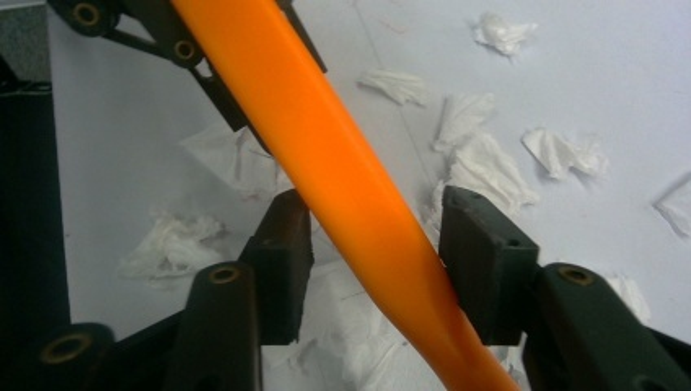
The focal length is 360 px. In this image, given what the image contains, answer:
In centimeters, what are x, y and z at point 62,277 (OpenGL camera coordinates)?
(-14.3, -4.2, -17.8)

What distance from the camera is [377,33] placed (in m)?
0.248

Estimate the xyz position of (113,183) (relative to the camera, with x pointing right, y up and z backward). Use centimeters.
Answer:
(-12.7, 0.6, -19.4)

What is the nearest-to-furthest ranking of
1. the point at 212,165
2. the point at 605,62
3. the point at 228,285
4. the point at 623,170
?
the point at 228,285, the point at 212,165, the point at 623,170, the point at 605,62

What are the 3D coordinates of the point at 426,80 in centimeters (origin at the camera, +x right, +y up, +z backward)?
(5.5, 7.7, -23.9)

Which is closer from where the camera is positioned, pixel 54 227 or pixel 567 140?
pixel 54 227

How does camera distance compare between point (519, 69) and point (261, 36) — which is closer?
point (261, 36)

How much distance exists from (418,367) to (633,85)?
0.252 meters

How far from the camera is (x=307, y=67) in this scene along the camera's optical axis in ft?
0.260

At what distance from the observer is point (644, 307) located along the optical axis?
193 millimetres

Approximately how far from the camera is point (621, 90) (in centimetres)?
25.3

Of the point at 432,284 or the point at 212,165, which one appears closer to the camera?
the point at 432,284

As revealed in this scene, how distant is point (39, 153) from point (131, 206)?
0.216 feet

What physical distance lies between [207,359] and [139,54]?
0.232 m

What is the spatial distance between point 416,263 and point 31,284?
0.198 m

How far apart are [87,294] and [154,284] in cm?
3.2

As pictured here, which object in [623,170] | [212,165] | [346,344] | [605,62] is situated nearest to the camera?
[346,344]

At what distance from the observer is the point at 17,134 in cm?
20.4

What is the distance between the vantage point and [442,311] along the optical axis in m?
0.088

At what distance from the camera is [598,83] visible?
25.2 centimetres

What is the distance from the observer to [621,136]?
0.239m

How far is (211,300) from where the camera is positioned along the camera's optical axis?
0.061 metres

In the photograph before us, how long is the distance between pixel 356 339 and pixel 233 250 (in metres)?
0.079
